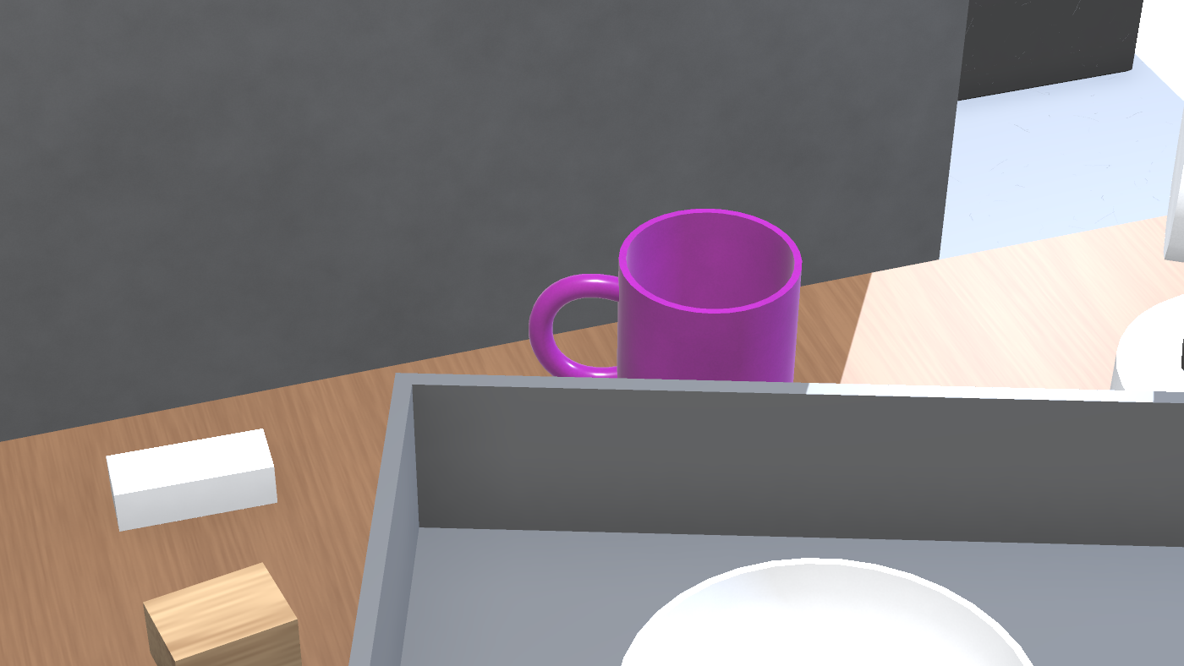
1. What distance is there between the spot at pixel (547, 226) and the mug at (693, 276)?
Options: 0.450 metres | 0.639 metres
0.450 metres
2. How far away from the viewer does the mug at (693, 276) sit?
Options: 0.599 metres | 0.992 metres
0.992 metres
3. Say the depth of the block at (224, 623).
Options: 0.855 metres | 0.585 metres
0.855 metres
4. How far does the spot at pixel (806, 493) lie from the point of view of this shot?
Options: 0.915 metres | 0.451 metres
0.915 metres
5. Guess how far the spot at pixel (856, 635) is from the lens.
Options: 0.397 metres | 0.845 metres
0.845 metres
